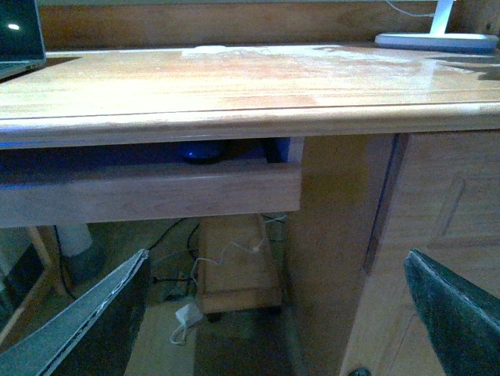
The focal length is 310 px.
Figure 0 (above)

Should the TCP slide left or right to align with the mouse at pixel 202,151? Left
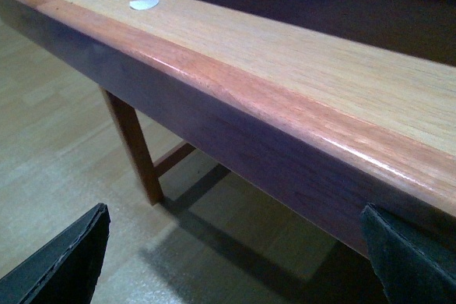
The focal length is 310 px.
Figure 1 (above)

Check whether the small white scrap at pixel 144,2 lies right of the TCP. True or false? False
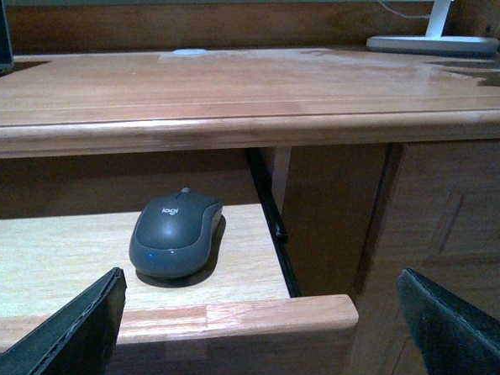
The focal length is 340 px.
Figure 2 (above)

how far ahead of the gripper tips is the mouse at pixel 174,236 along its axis About 3.8 inches
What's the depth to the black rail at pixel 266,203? About 11.6 inches
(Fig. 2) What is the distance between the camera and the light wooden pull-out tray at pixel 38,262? About 9.3 inches
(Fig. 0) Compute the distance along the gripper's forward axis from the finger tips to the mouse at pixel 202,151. About 7.7 inches
